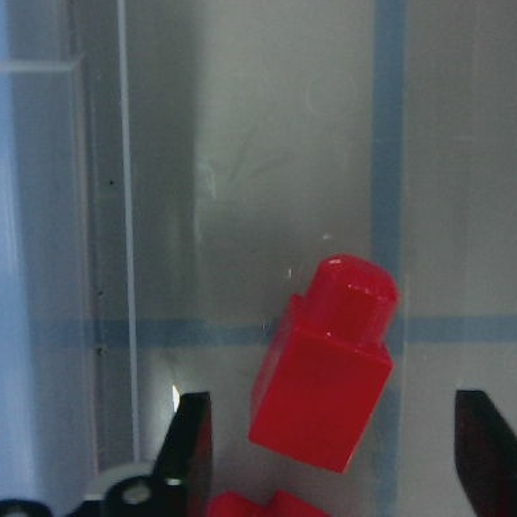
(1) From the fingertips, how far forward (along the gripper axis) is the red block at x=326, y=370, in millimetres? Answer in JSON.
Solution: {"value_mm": 14}
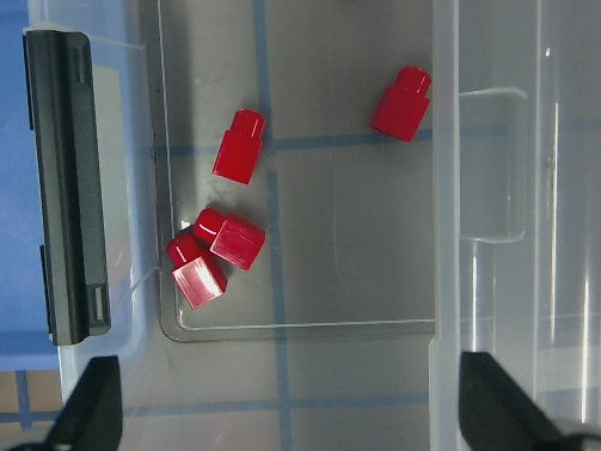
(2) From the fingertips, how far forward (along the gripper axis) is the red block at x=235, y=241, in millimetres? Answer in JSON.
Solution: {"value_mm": 281}
